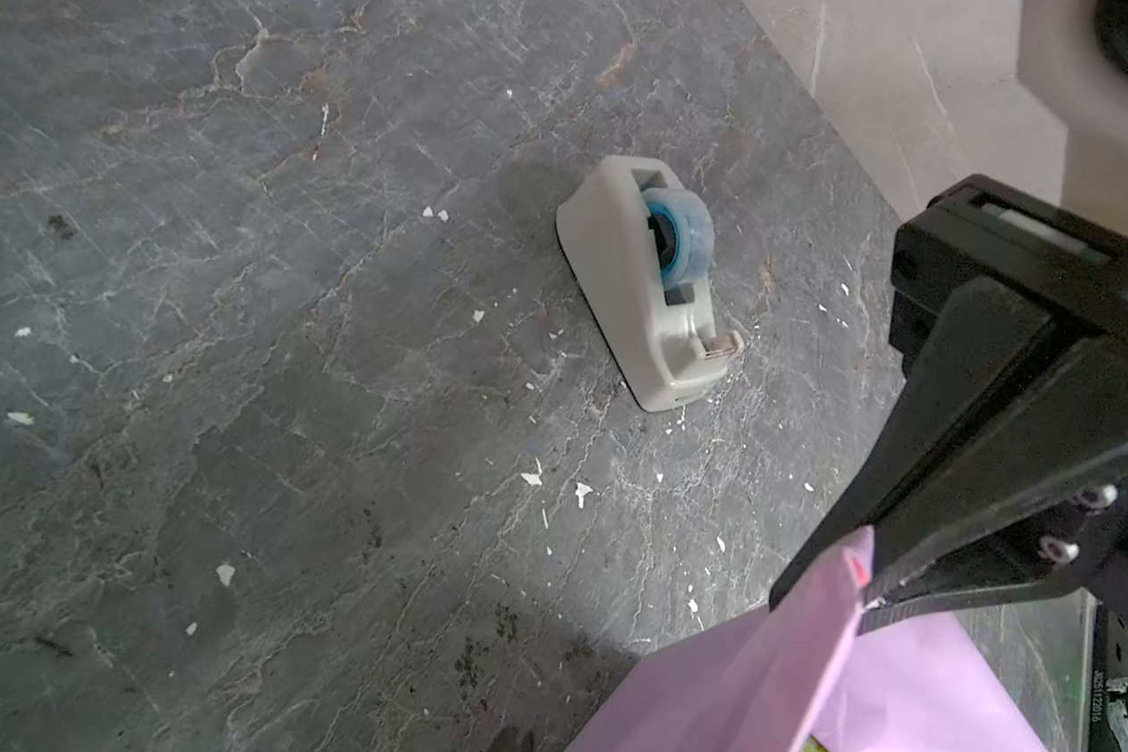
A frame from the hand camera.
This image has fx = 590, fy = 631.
- How wide do my fingers need to spread to hold the grey-white tape dispenser?
- approximately 2.7 inches
- How far does the camera sit from the grey-white tape dispenser?
- approximately 11.4 inches
